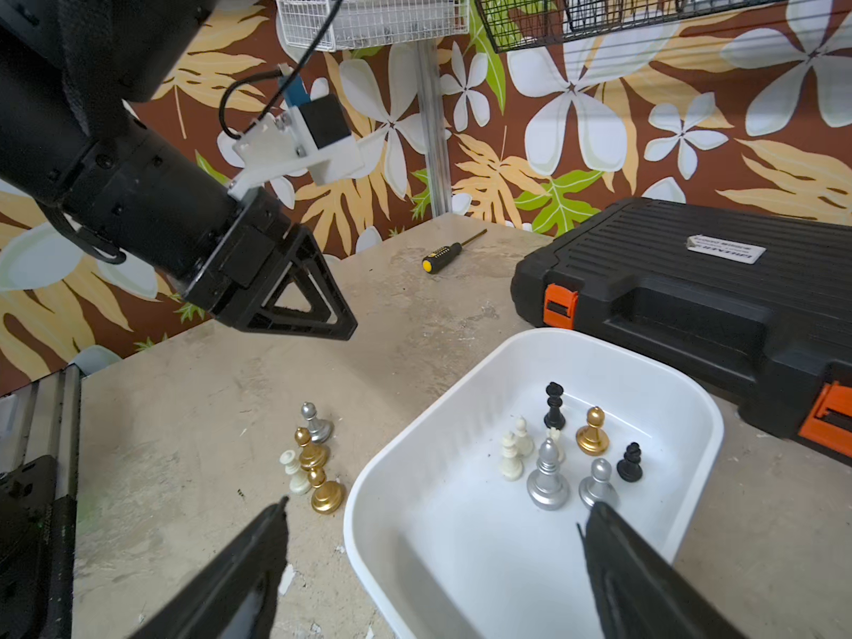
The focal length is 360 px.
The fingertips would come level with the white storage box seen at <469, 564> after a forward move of three inches.
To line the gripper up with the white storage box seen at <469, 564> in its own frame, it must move six inches down.
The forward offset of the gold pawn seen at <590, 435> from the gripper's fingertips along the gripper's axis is six inches.
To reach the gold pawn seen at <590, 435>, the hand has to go right.
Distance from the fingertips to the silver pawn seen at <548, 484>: eight inches.
